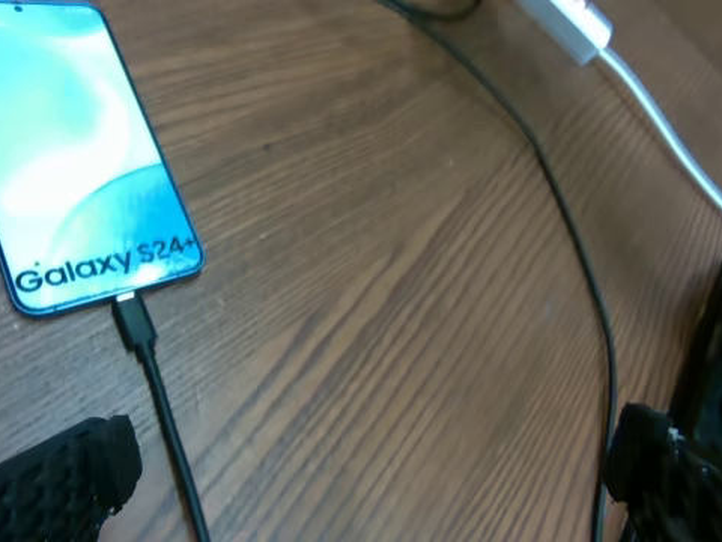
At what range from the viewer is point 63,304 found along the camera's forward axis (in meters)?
0.19

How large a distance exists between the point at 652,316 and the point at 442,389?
216mm

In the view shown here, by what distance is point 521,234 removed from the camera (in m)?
0.35

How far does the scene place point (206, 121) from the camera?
0.26 meters

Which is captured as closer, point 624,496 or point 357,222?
point 624,496

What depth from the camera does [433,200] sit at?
319 millimetres

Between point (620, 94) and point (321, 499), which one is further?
point (620, 94)

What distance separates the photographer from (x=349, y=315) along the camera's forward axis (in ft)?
0.83

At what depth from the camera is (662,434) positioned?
3.15 inches

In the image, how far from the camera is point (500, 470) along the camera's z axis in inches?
10.06

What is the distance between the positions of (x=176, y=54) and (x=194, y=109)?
0.04 m

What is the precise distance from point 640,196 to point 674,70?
0.31 m

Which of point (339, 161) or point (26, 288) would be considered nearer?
point (26, 288)

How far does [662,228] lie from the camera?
17.38 inches

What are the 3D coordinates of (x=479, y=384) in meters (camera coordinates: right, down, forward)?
(0.066, 0.063, 0.273)

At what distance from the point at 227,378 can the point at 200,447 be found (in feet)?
0.10

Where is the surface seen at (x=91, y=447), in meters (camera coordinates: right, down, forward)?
(-0.046, 0.030, 0.082)
